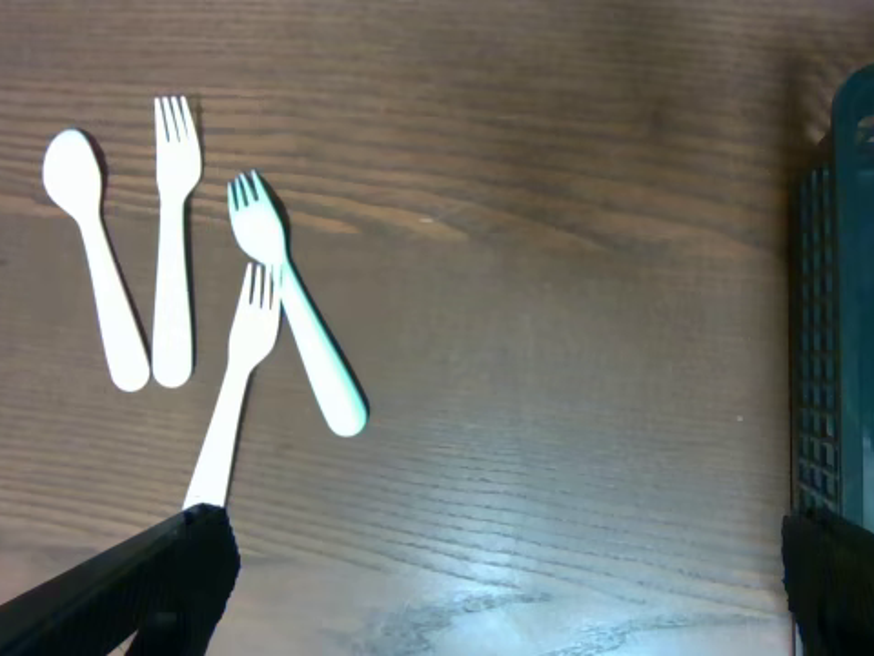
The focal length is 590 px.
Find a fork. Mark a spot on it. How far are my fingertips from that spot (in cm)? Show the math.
Where the fingertips would meet: pixel (495, 539), depth ≈ 9.5 cm
Fork: pixel (179, 152), depth ≈ 34.1 cm
Forward = object depth - fingertip depth = 34.1 - 9.5 = 24.6 cm
Right of the fingertips ≈ -18.6 cm
Down from the fingertips ≈ -13.7 cm
Distance = √(forward² + right² + down²) = √(24.6² + (-18.6)² + (-13.7)²) = 33.7 cm
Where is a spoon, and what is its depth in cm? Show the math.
Pixel: (70, 157)
Edges: (58, 135), (141, 385)
Size in pixels = √((141 - 58)² + (385 - 135)²) = 263 px
Real size ≈ 15.9 cm
Depth = focal length × real size / size in pixels = 590 × 15.9 / 263 = 35.7 cm
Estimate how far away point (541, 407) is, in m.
0.313
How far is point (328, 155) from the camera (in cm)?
33.3
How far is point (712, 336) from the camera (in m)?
0.306
